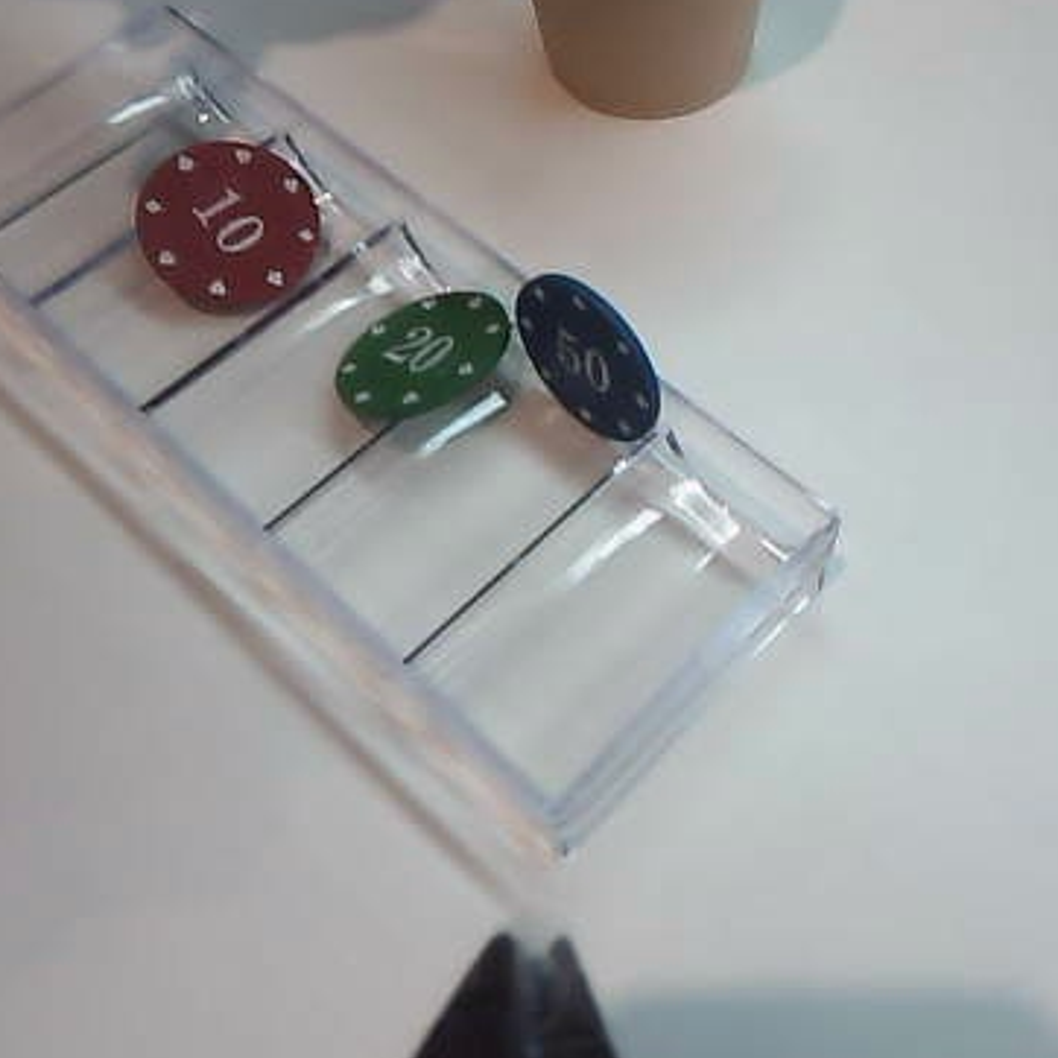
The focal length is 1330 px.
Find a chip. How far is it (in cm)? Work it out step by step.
Location: (588, 355)
Edges: (531, 280), (645, 432)
Size in pixels = √((645 - 531)² + (432 - 280)²) = 190 px
Physical size ≈ 3.7 cm
Distance = focal length · physical size / size in pixels = 1330 · 3.7 / 190 = 25.9 cm
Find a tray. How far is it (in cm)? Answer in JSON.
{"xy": [510, 594], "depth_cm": 26.1}
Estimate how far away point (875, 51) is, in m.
0.34
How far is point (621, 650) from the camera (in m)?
0.25
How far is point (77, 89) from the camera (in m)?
0.34
